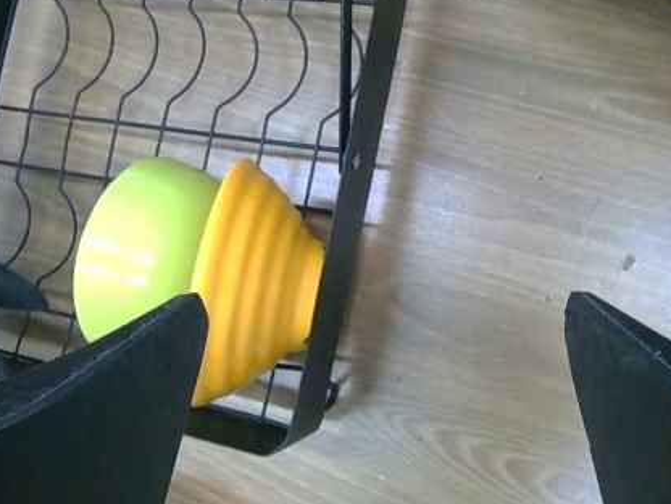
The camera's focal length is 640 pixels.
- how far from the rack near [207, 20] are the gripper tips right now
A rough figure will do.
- Measured from the fingertips, the rack near [207, 20] is 0.34 m away.
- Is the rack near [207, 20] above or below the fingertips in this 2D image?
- In the 2D image, the rack near [207, 20] is above the fingertips.
